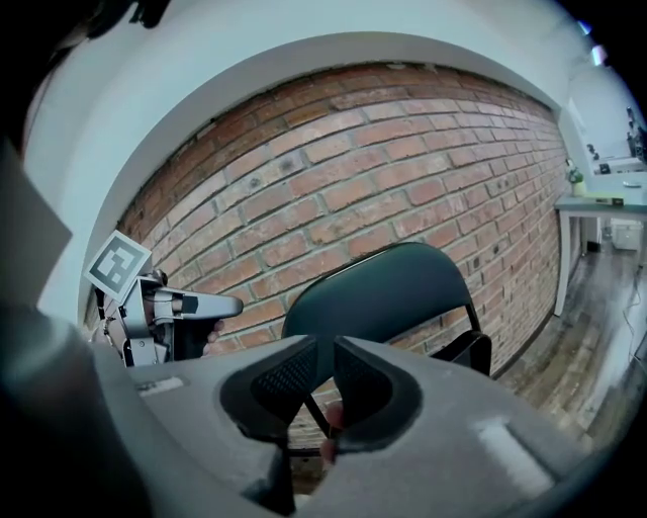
What's the distance between the point at (208, 183) and the point at (271, 132)? (in meters) Return JSON.
=> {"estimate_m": 0.202}
Tell me the distance from the viewpoint to the point at (208, 183). (in meters) Return JSON.
=> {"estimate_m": 0.311}
How far from the point at (247, 288) is the point at (399, 176)? (in meters) Return JSON.
=> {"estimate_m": 0.449}
What's the z-distance of the point at (271, 132) from the camera? (in meters) Return JSON.
=> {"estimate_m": 0.295}
Say how far the point at (287, 146) is from the point at (389, 183). (in meters) Return JSON.
=> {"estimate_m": 0.249}
Estimate the camera's range to the point at (389, 183). (in meters) Return JSON.
=> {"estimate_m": 0.313}
From the viewpoint of this shot, is the point at (287, 146) under 0.5 meters away? Return JSON.
=> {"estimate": true}
